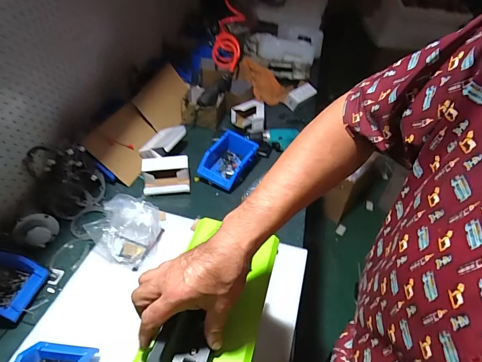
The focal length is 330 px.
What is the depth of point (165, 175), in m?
0.950
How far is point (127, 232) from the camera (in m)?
0.752
